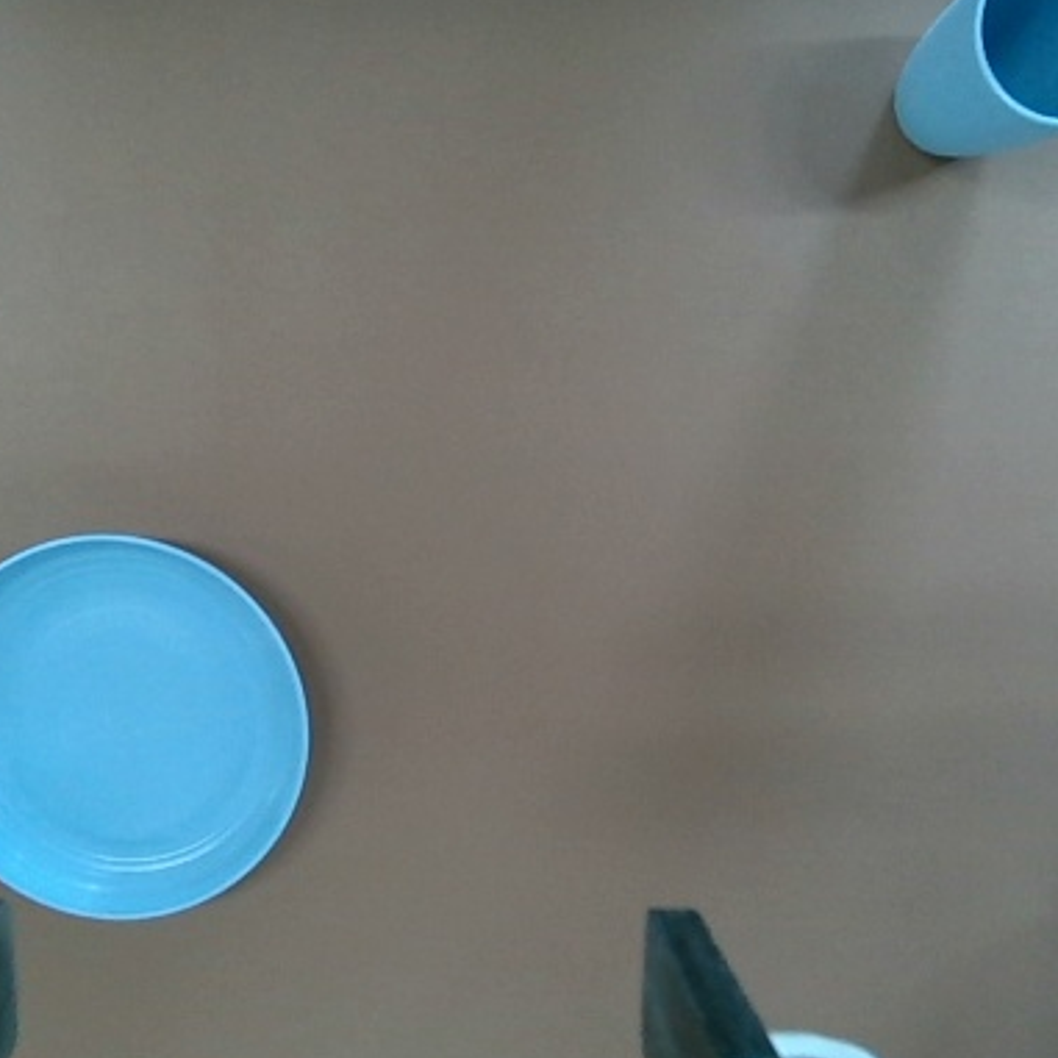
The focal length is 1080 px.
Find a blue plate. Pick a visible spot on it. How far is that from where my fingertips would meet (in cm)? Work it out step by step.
Where the fingertips would meet: at (339, 934), depth ≈ 16.4 cm
Blue plate: at (109, 703), depth ≈ 55.6 cm
Forward = object depth − fingertip depth = 55.6 − 16.4 = 39.2 cm
Right of the fingertips ≈ -14.5 cm
Down from the fingertips ≈ 2.4 cm
Straight-line distance = √(forward² + right² + down²) = √(39.2² + (-14.5)² + 2.4²) = 41.9 cm
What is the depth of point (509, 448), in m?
0.539
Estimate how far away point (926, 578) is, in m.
0.542
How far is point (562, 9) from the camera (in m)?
0.514
